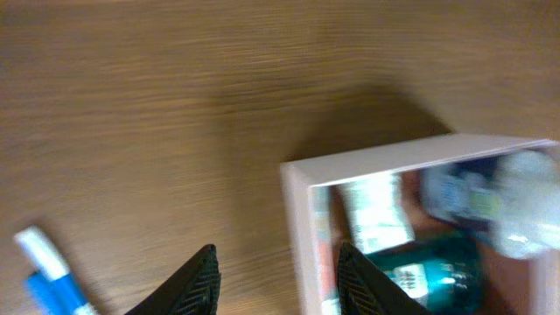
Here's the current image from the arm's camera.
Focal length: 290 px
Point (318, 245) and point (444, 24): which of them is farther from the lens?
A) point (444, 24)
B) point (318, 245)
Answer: A
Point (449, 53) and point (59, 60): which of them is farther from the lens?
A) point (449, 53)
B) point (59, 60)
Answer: A
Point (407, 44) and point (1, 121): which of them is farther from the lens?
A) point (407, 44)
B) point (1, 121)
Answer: A
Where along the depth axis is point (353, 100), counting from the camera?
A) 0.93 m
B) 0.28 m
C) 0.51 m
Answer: B
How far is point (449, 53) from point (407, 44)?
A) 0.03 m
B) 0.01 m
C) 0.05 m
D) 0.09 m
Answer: C
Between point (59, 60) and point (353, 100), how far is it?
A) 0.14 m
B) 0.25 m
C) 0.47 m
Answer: B
